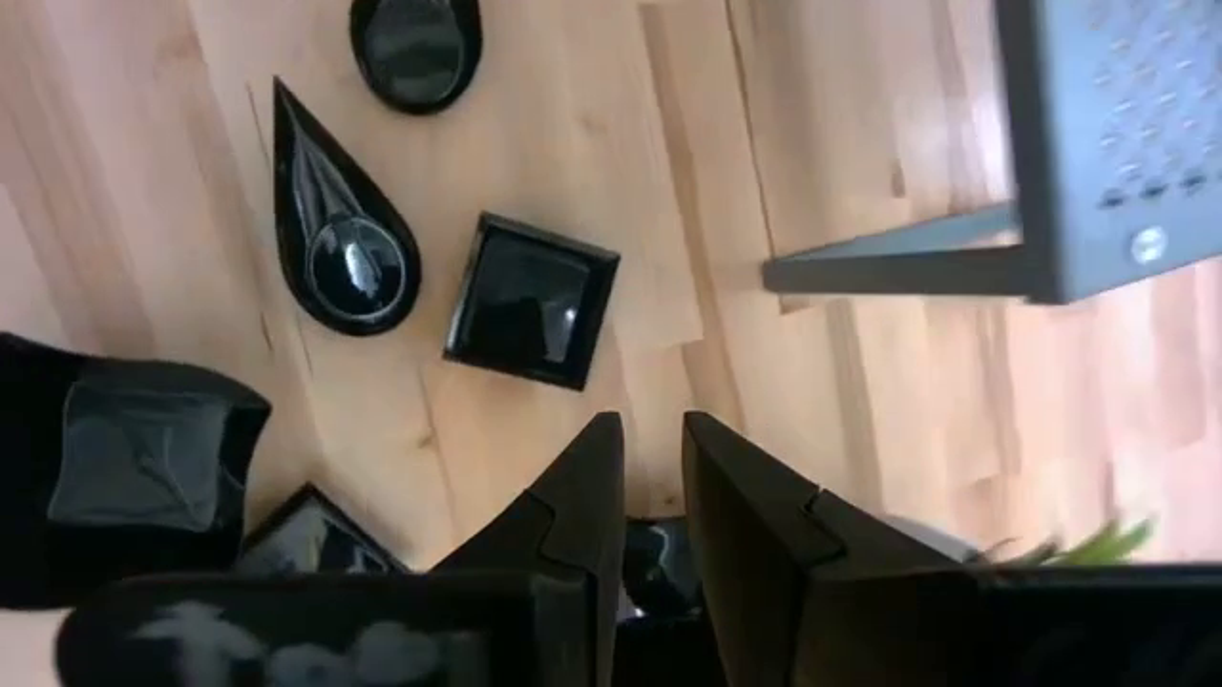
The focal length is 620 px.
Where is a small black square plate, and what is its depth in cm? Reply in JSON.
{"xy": [541, 275], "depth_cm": 26.7}
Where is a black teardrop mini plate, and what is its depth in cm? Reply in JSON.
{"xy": [350, 254], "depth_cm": 24.2}
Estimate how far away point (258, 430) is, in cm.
22.4
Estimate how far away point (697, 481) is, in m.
0.10
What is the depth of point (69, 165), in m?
0.22
